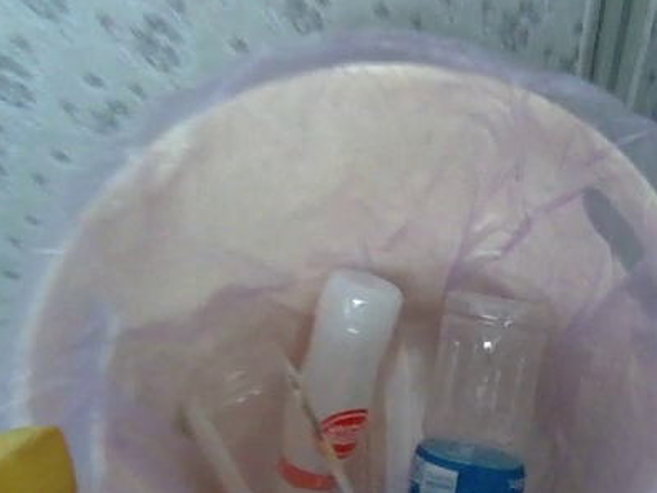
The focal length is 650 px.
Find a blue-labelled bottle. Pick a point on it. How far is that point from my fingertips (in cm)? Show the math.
Where the fingertips would meet: pixel (391, 455), depth: about 9.3 cm
Blue-labelled bottle: pixel (465, 483), depth: about 36.1 cm
Forward = object depth - fingertip depth = 36.1 - 9.3 = 26.8 cm
Right of the fingertips: about 4.4 cm
Down from the fingertips: about 11.8 cm
Total distance = sqrt(forward^2 + right^2 + down^2) = sqrt(26.8^2 + 4.4^2 + 11.8^2) = 29.6 cm
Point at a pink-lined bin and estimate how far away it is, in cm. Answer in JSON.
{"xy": [347, 57], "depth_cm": 33.8}
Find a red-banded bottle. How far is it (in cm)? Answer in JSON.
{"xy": [340, 392], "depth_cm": 42.3}
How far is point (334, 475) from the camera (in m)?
0.426
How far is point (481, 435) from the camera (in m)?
0.387
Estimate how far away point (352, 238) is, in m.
0.418
